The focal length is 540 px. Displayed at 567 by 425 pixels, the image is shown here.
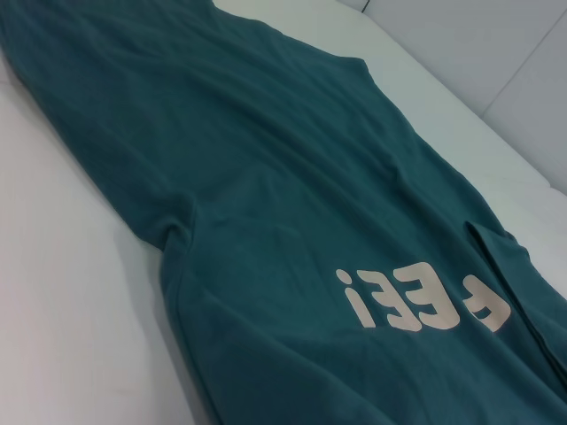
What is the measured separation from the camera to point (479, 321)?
39.7 cm

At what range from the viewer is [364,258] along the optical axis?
39.7cm

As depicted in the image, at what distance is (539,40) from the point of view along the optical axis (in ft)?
3.05

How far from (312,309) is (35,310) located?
0.496 ft

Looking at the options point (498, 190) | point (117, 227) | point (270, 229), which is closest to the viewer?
point (117, 227)

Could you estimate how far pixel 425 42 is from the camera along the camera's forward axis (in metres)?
1.10

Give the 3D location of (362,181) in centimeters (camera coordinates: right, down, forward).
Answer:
(7.8, -3.2, 49.5)

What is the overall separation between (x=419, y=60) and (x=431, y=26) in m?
0.07

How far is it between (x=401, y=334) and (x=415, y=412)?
0.04 meters

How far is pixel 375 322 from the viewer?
34.3cm

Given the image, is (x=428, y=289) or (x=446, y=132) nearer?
(x=428, y=289)

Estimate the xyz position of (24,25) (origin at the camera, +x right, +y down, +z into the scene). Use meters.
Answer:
(-0.190, -0.144, 0.409)

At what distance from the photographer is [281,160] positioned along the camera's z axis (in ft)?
1.48

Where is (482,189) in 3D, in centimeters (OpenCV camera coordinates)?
(25.8, -3.5, 68.6)

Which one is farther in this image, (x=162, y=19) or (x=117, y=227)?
(x=162, y=19)

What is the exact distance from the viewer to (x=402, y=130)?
0.66 metres

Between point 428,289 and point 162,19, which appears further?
point 162,19

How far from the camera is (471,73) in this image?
1023mm

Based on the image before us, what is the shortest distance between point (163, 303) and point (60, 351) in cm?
5.9

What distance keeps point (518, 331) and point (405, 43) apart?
861 mm

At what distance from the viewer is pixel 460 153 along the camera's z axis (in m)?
0.76

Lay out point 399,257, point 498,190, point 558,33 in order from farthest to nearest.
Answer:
point 558,33, point 498,190, point 399,257

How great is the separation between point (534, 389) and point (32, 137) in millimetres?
358
